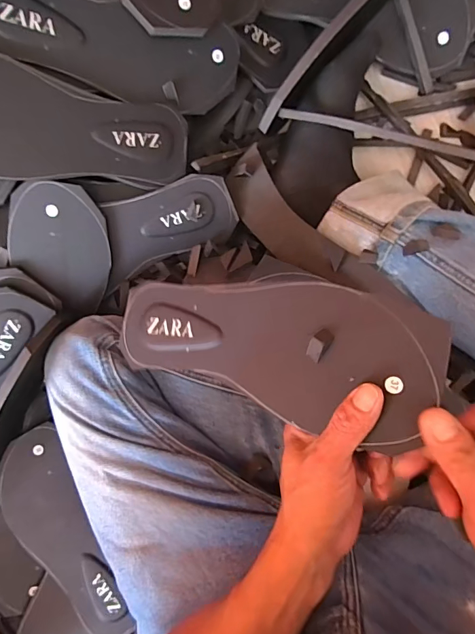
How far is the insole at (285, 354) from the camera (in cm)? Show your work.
Edges: (126, 302), (444, 391)
True size ≈ 24.7 cm
Size in the image = √((444 - 126)² + (391 - 302)²) = 330 px
Focal length ≈ 400 px
Distance from the camera = focal length · true size / size in the image = 400 · 24.7 / 330 = 29.9 cm
